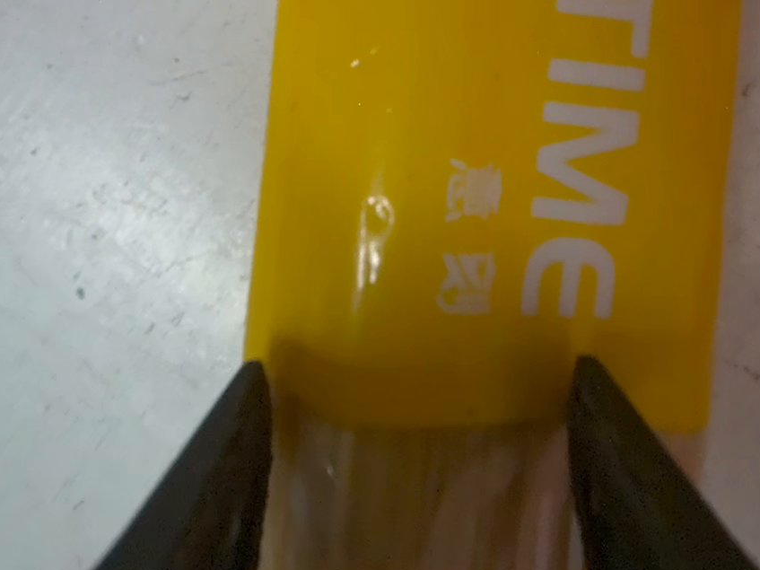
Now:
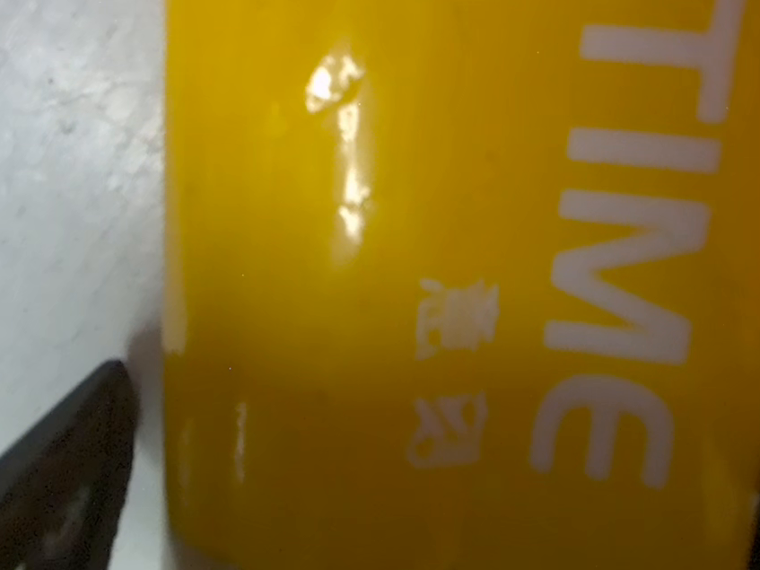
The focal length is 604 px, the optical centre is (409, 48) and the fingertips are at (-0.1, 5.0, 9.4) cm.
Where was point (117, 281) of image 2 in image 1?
[210, 216]
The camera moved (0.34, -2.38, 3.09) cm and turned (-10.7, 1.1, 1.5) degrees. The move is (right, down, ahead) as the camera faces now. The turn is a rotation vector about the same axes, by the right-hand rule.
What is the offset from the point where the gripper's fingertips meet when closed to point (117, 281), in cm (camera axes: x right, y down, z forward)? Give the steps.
Same point in image 1: (210, 216)
Lens distortion: small
With the camera's turn undone = (210, 216) rotated by (10.7, -1.1, -1.5) degrees = (207, 105)
Shift in y = 105 - 281 = -176 px
Pixels from centre = 105 - 48 = 57 px
Depth = (focal length · move down - pixels from centre · move ahead) / shift = (604 · (-2.38) - 57 · 3.09) / (-176) = (-1437.52 - 176.13) / (-176) = -1613.65 / (-176) = 9.2 cm
Right of the camera ≈ -4.4 cm
Down from the camera ≈ 3.3 cm
Offset = (right, down, depth) - fingertips = (-4.4, 3.3, 9.2) - (-0.1, 5.0, 9.4) = (-4.3, -1.7, -0.2) cm
Is that point where the fingertips would close? maybe
